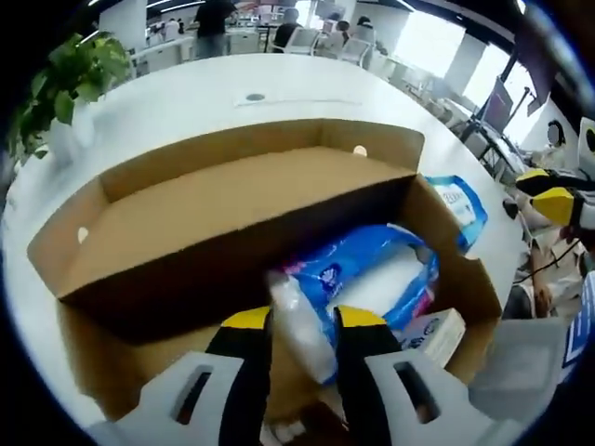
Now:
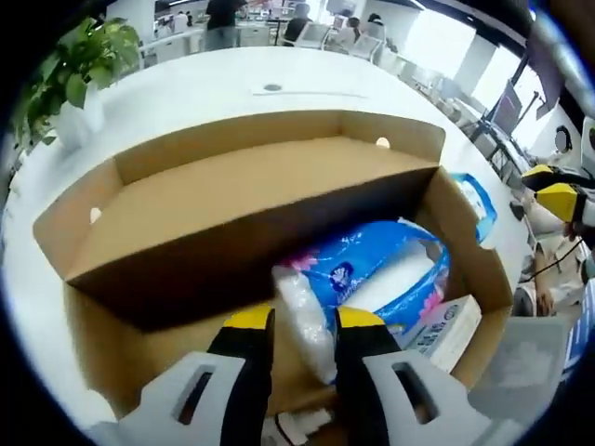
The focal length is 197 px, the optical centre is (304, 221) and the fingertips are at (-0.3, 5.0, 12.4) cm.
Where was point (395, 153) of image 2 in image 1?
[372, 162]
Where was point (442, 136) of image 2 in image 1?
[421, 142]
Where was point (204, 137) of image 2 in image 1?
[186, 153]
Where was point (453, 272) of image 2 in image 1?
[441, 277]
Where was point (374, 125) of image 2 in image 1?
[353, 134]
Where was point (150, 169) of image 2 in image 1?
[135, 186]
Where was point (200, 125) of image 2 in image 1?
[183, 141]
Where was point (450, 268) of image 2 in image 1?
[439, 272]
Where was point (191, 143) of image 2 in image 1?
[174, 159]
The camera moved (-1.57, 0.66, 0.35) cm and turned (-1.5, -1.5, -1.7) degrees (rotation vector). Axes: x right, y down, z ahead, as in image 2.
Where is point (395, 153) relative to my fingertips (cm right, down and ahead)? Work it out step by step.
Same point in image 1: (372, 162)
Lens distortion: too large to triangulate
Depth by eye ≈ 17.0 cm
Right of the camera ≈ 8.9 cm
Down from the camera ≈ -6.6 cm
Offset = (right, down, depth) − fingertips = (8.9, -6.6, 17.0) − (-0.3, 5.0, 12.4) = (9.2, -11.6, 4.6) cm
Between the fingers? no
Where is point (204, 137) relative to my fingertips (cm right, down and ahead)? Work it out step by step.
Same point in image 1: (186, 153)
Lens distortion: too large to triangulate
Depth by eye ≈ 17.7 cm
Right of the camera ≈ -10.8 cm
Down from the camera ≈ -8.9 cm
Offset = (right, down, depth) − fingertips = (-10.8, -8.9, 17.7) − (-0.3, 5.0, 12.4) = (-10.5, -13.9, 5.3) cm
Between the fingers? no
